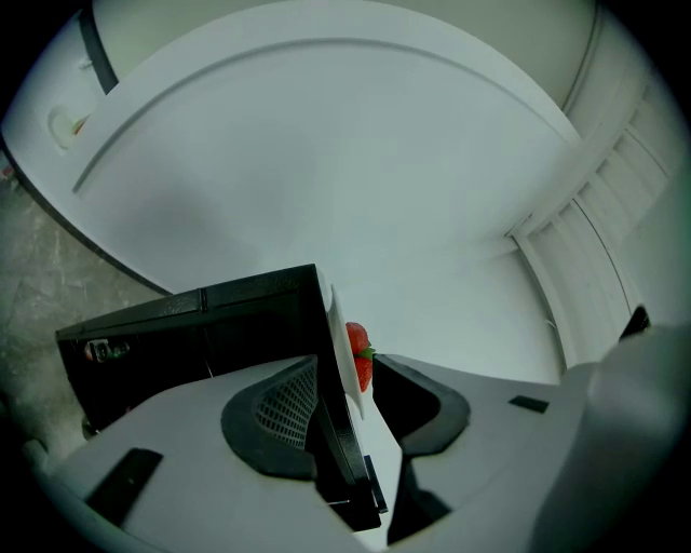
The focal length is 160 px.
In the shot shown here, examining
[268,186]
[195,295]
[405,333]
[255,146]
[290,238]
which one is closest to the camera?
[195,295]

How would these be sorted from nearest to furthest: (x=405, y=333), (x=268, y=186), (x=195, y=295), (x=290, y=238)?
(x=195, y=295) → (x=268, y=186) → (x=290, y=238) → (x=405, y=333)

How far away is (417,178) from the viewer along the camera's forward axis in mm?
508

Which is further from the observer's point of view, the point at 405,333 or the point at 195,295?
the point at 405,333

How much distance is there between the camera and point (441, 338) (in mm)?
820

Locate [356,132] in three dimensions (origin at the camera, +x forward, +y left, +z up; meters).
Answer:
(0.340, -0.024, 0.372)

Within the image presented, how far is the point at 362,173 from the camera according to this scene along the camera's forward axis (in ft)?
1.493

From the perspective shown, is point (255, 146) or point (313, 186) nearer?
point (255, 146)

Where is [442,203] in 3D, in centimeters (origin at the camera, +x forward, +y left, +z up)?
(64.3, -42.8, 33.0)

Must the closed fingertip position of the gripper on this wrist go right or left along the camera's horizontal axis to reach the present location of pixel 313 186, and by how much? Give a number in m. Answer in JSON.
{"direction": "left", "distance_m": 0.112}

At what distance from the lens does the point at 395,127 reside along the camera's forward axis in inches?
13.45

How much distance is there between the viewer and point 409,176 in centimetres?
49.5

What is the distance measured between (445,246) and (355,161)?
2.914 ft

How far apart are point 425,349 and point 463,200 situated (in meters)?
0.795

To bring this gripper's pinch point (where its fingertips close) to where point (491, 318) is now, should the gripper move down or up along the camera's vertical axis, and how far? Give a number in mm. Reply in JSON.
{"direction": "down", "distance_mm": 229}

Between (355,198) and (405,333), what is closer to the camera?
(355,198)

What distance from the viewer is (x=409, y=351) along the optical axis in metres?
0.794

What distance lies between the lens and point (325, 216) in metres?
0.572

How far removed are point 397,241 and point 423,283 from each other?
332 mm

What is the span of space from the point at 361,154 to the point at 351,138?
0.189ft

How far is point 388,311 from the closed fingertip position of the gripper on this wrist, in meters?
0.809

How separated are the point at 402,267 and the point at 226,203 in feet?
2.981

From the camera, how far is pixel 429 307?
89.1 cm

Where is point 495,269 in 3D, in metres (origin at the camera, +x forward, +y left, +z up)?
(1.018, -1.152, 0.052)

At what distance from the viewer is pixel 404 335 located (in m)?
0.828

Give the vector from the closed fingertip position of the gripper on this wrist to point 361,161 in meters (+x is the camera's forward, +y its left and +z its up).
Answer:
(0.309, -0.032, 0.390)

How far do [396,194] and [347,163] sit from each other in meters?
0.234
